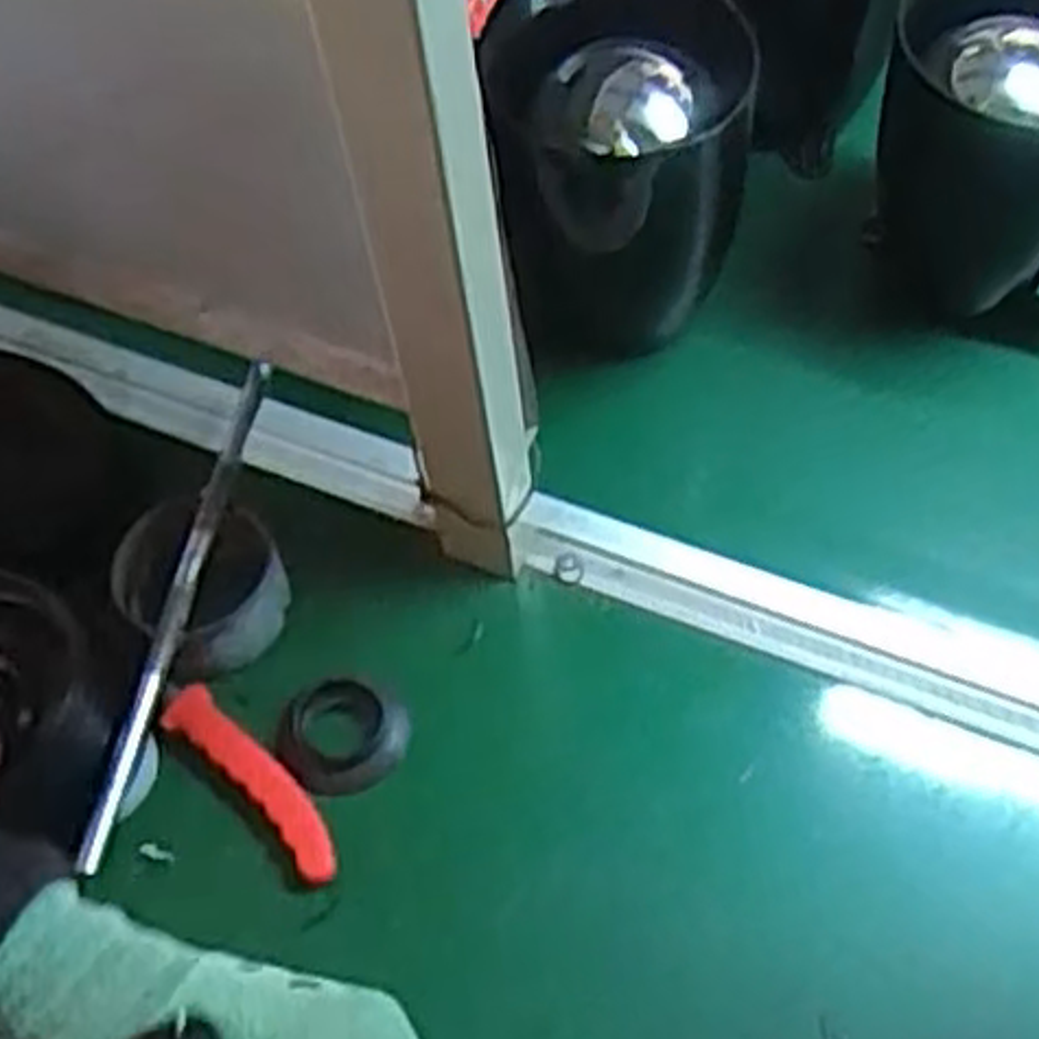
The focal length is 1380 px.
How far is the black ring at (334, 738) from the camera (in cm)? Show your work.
Edges: (274, 738), (409, 738)
Actual size ≈ 6.4 cm
Size in the image = 409 - 274 = 135 px
Depth = focal length * actual size / size in the image = 1380 * 6.4 / 135 = 65.4 cm
